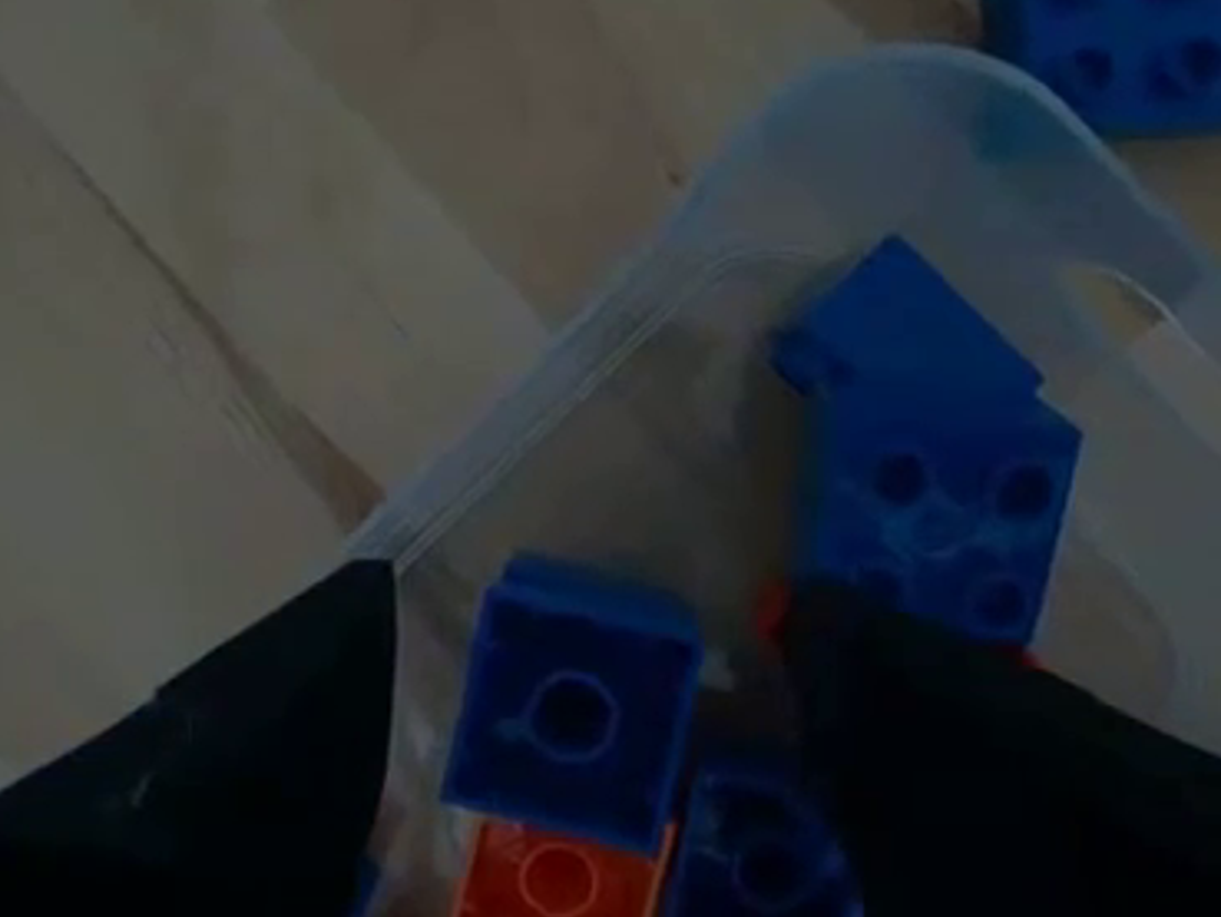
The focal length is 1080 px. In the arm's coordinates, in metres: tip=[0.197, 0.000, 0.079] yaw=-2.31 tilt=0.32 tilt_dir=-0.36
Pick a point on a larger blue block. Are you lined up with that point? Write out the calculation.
Larger blue block: pixel (1209, 21)
Where the gripper would land: (618, 490)
Error right in the image: about 0.093 m
Error up in the image: about 0.078 m
Image right, in the arm's axes = (cos(yaw), sin(yaw)) = (cos(-2.31), sin(-2.31)) = (-0.674, -0.739)
Image up, in the arm's axes = (-sin(yaw), cos(yaw)) = (0.739, -0.674)
Move = error right * image right + error up * image up = 0.093 * (-0.674, -0.739) + 0.078 * (0.739, -0.674) = (-0.005, -0.121) m
Target = tip + move = (0.197, 0.000) + (-0.005, -0.121) = (0.192, -0.121) m
Length of the move = sqrt((-0.005)^2 + (-0.121)^2) = 0.121 m
Lined up (within 0.02 m)? 0.121 >= 0.02, so no
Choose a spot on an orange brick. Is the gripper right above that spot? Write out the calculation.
Orange brick: pixel (554, 895)
Where the gripper would land: (618, 490)
Error right in the image: about -0.011 m
Error up in the image: about -0.064 m
Image right, in the arm's axes = (cos(yaw), sin(yaw)) = (cos(-2.31), sin(-2.31)) = (-0.674, -0.739)
Image up, in the arm's axes = (-sin(yaw), cos(yaw)) = (0.739, -0.674)
Move = error right * image right + error up * image up = -0.011 * (-0.674, -0.739) + (-0.064) * (0.739, -0.674) = (-0.040, 0.051) m
Target = tip + move = (0.197, 0.000) + (-0.040, 0.051) = (0.157, 0.051) m
Length of the move = sqrt((-0.040)^2 + 0.051^2) = 0.065 m
Lined up (within 0.02 m)? 0.065 >= 0.02, so no
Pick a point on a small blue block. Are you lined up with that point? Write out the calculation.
Small blue block: pixel (584, 643)
Where the gripper would land: (618, 490)
Error right in the image: about -0.004 m
Error up in the image: about -0.016 m
Image right, in the arm's axes = (cos(yaw), sin(yaw)) = (cos(-2.31), sin(-2.31)) = (-0.674, -0.739)
Image up, in the arm's axes = (-sin(yaw), cos(yaw)) = (0.739, -0.674)
Move = error right * image right + error up * image up = -0.004 * (-0.674, -0.739) + (-0.016) * (0.739, -0.674) = (-0.009, 0.014) m
Target = tip + move = (0.197, 0.000) + (-0.009, 0.014) = (0.188, 0.014) m
Length of the move = sqrt((-0.009)^2 + 0.014^2) = 0.017 m
Lined up (within 0.02 m)? 0.017 < 0.02, so yes
